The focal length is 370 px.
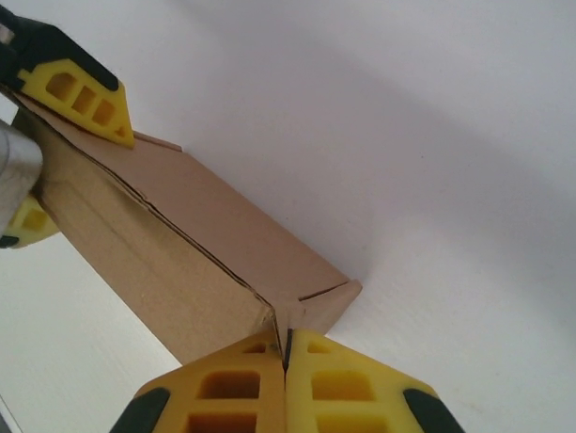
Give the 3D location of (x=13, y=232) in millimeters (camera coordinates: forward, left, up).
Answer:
(152, 115, -7)

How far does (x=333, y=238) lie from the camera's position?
22.2 centimetres

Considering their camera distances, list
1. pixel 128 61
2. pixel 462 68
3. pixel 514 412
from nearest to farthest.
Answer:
pixel 514 412 < pixel 462 68 < pixel 128 61

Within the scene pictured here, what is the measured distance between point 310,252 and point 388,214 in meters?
0.051

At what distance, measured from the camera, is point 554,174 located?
193mm

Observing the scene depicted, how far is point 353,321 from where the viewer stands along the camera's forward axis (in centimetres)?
21.3

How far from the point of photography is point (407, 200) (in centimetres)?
21.3

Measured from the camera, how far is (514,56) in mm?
206

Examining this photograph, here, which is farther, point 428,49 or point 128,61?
point 128,61

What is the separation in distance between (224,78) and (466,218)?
18.4 centimetres

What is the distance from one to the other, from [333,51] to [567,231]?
17.0 cm

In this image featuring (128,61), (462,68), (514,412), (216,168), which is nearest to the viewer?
(514,412)

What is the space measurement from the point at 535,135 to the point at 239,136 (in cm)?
17.6

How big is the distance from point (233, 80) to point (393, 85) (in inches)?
4.29

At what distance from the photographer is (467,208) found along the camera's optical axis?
0.203m

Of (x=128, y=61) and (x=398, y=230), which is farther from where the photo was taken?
(x=128, y=61)

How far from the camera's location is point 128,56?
0.287 m

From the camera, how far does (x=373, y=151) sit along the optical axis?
22.2 cm

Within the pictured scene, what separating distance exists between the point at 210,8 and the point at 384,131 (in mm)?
163

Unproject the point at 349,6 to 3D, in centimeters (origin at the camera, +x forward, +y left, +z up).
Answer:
(23.9, -4.0, 13.8)

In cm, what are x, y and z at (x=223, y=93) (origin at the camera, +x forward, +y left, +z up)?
(25.8, 4.6, 8.6)

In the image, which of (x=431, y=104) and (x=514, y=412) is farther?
(x=431, y=104)

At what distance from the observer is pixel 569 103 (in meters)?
0.196
